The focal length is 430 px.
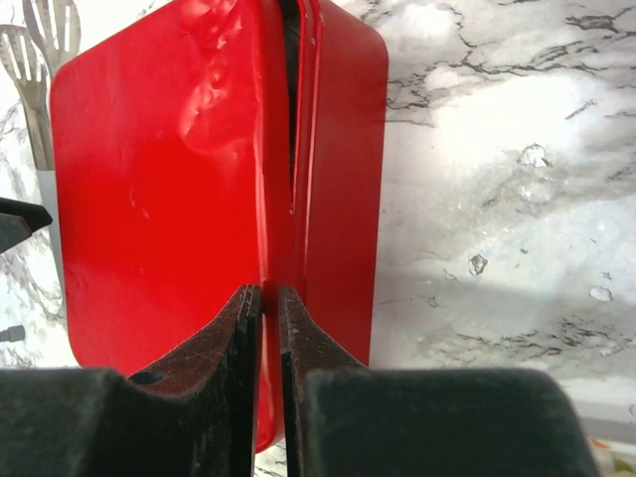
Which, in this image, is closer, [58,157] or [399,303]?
[399,303]

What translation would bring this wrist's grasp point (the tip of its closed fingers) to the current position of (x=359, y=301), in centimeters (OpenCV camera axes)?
(3.5, 0.8, 4.6)

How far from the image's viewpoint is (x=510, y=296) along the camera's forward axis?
172mm

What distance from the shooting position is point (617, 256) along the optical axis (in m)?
0.152

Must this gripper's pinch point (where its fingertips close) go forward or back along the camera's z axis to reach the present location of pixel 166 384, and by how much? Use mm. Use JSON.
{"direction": "back", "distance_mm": 81}

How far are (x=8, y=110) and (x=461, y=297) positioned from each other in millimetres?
553

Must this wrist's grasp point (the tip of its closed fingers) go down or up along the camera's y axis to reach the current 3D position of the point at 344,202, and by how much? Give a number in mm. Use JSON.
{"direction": "up", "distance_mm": 34}

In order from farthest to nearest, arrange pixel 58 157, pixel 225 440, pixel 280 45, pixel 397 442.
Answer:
pixel 58 157, pixel 280 45, pixel 225 440, pixel 397 442

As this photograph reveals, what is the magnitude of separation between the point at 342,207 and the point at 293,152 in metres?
0.033

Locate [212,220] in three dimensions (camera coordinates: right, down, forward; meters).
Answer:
(-0.039, -0.007, 0.158)

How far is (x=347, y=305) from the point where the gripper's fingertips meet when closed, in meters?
0.048

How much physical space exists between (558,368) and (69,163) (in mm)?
254

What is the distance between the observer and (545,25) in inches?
6.36

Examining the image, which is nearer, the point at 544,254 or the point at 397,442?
the point at 397,442

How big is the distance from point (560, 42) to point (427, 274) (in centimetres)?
9.9

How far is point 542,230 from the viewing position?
0.164m

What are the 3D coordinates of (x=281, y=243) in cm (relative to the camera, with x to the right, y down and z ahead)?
(-1.3, 0.2, 14.5)

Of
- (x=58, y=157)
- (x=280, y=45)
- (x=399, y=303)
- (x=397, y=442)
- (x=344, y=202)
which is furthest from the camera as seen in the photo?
(x=58, y=157)

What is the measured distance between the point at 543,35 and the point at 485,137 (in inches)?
1.56

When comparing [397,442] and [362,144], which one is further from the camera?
[362,144]

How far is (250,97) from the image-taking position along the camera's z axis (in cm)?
14.4

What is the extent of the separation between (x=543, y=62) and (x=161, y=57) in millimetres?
146

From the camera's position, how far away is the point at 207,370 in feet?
0.248

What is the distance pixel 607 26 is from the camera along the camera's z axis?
151 millimetres

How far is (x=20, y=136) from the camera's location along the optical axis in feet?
1.524

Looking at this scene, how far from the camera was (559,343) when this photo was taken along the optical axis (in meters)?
0.163

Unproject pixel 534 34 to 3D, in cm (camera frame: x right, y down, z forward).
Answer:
(7.9, -7.5, 16.3)
